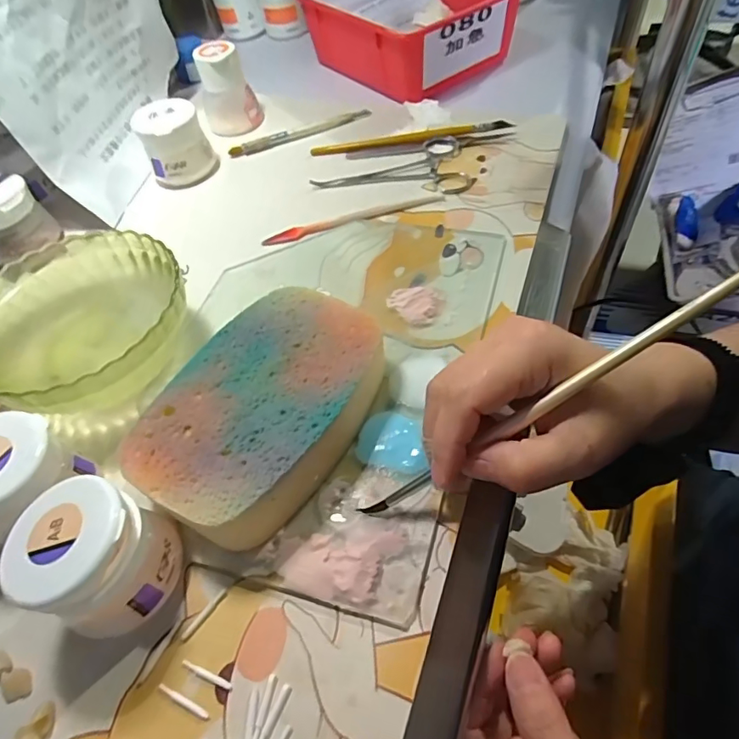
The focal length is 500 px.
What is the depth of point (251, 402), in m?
0.24
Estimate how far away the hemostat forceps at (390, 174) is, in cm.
40.6
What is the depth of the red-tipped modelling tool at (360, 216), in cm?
37.7
